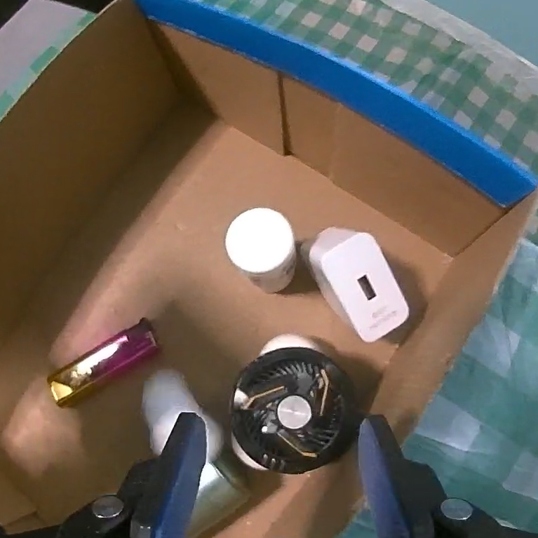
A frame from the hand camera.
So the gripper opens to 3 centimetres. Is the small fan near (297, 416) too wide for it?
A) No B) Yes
B
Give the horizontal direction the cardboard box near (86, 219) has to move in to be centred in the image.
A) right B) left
A
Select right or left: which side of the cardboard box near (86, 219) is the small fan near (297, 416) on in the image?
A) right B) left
A
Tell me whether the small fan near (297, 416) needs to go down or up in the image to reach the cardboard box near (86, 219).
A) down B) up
B
